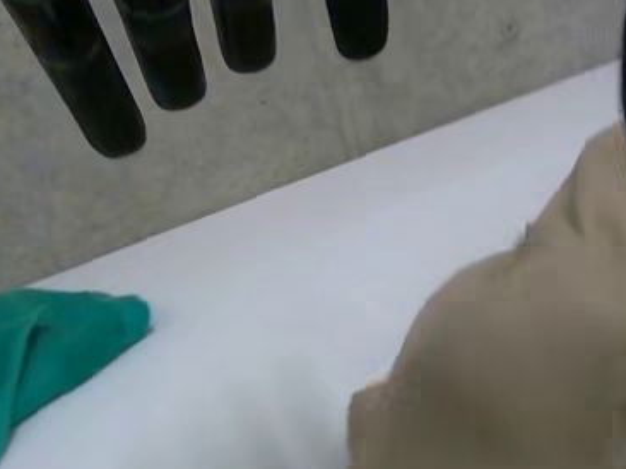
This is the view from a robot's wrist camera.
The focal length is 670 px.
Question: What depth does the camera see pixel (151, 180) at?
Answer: about 0.676 meters

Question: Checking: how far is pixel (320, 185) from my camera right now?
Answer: about 0.678 meters

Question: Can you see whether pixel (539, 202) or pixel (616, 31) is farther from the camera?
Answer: pixel (616, 31)

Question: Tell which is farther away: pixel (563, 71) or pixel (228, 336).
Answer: pixel (563, 71)

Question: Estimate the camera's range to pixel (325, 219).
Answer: about 0.582 meters

